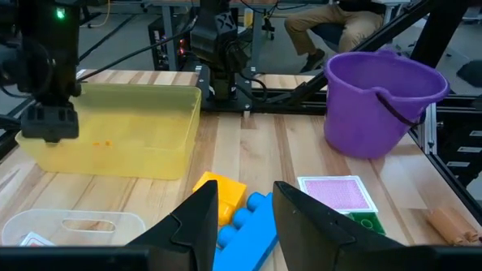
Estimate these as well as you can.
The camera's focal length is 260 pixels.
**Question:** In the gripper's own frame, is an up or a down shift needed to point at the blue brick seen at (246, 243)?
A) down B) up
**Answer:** A)

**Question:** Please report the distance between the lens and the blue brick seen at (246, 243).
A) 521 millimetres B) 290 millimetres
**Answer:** B)

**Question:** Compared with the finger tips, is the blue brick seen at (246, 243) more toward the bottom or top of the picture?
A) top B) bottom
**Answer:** B)

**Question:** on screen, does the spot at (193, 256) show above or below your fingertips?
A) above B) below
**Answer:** B)

